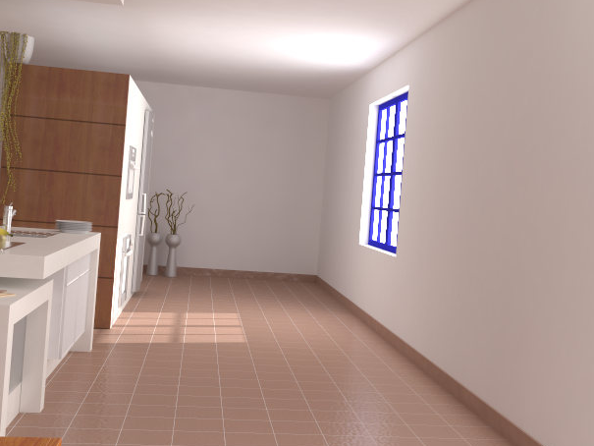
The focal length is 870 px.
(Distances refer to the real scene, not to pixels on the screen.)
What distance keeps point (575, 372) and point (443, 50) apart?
3.12 m

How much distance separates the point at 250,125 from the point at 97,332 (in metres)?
5.46

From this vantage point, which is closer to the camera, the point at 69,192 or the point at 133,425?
the point at 133,425

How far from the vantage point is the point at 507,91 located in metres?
4.74

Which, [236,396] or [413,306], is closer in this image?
[236,396]

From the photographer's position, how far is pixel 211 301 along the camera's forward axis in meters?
9.12

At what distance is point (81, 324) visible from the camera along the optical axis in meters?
5.70

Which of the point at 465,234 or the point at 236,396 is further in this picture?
the point at 465,234

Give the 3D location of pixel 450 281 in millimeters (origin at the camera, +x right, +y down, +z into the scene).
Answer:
(991, 378, 5588)

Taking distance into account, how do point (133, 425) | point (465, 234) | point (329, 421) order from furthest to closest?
point (465, 234)
point (329, 421)
point (133, 425)

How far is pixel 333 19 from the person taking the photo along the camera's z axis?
651 cm

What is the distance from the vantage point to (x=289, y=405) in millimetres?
4831

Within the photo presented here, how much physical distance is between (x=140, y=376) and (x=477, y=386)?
2.00 metres

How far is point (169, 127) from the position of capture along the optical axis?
1161 centimetres

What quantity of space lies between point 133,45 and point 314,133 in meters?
3.72

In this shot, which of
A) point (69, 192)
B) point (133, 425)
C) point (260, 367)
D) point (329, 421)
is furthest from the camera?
point (69, 192)

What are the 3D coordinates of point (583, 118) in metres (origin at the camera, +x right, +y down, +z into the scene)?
(1.26, -0.46, 3.73)

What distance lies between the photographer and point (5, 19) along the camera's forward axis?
25.5 feet

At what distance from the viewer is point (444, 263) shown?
5.75 metres

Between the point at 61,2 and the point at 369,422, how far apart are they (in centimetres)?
417

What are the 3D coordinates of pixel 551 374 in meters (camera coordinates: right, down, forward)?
(1.15, 0.69, 3.90)

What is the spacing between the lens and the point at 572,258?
3.75 meters

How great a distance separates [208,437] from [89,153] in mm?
3395
